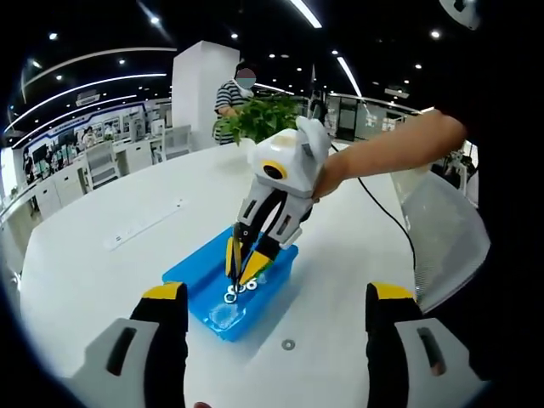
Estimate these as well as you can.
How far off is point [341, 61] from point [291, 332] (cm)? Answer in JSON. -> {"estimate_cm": 476.7}
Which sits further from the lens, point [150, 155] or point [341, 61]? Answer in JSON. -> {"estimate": "point [341, 61]"}
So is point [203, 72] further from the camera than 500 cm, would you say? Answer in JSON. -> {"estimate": false}
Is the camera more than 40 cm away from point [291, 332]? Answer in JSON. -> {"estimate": false}
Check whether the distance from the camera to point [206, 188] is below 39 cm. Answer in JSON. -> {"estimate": false}
